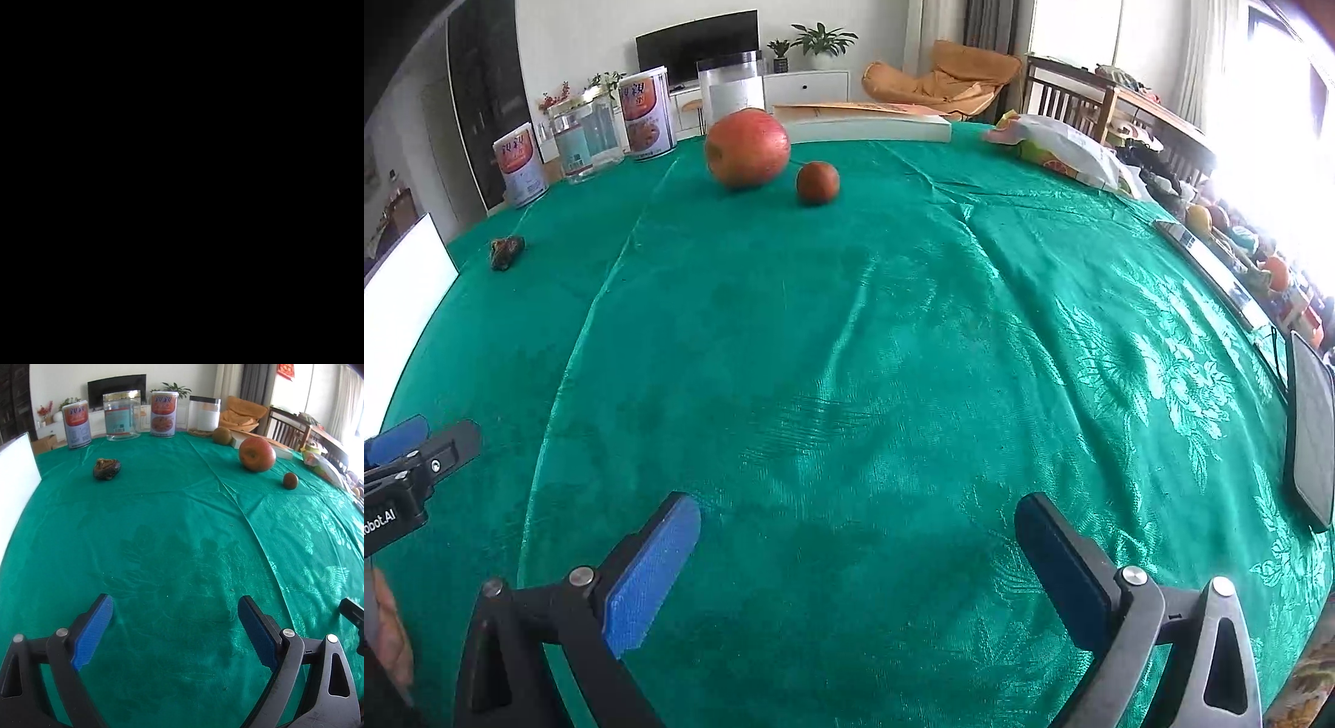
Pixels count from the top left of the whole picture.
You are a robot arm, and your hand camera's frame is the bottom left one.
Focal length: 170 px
Euclidean point (26, 568)–the labelled cans at pixel (163, 415): 15 inches
distance from point (260, 566) to point (307, 461): 18 inches
camera depth of the labelled cans at pixel (163, 415): 12 inches
3D distance between point (170, 615) and point (58, 605): 4 inches
range to point (170, 615): 4 inches
depth reading for point (44, 500): 7 inches
point (307, 461) camera depth: 14 inches
point (78, 442) / point (44, 500) distance: 9 inches
